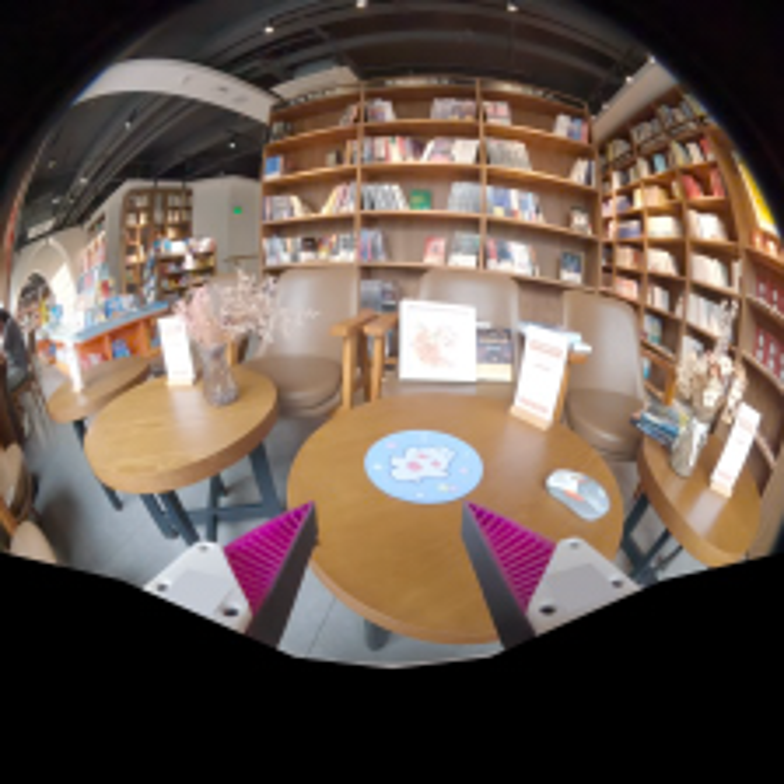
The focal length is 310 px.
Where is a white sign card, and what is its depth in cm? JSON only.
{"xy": [435, 337], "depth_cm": 110.7}
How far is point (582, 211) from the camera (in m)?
1.55
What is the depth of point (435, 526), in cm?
39.1
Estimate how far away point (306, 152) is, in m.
1.85
